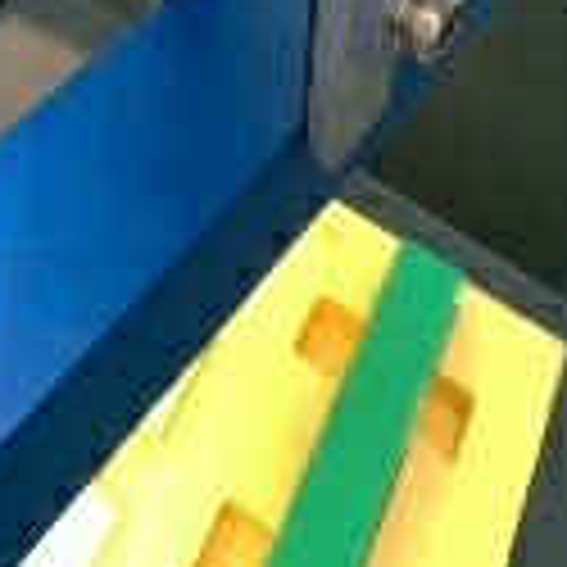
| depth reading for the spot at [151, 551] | 0.353 metres |
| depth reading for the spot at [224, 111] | 0.145 metres |
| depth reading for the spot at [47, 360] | 0.117 metres |
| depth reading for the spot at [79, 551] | 0.349 metres |
